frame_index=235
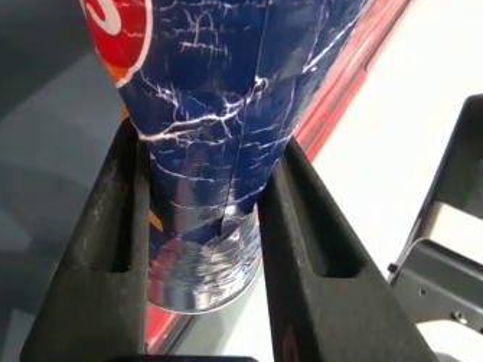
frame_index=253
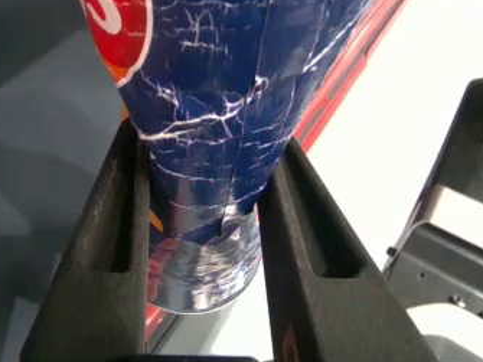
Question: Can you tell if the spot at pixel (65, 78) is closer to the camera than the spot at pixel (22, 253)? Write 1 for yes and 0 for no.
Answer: 0

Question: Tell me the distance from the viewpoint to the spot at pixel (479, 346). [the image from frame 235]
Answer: 18.4in.

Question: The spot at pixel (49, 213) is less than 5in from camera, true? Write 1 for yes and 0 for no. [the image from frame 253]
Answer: 0

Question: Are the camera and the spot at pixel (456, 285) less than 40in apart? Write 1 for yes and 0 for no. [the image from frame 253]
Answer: 1

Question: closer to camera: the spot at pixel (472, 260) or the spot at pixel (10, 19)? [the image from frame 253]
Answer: The spot at pixel (10, 19).

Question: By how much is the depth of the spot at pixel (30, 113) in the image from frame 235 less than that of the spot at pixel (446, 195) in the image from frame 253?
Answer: 8.6in.

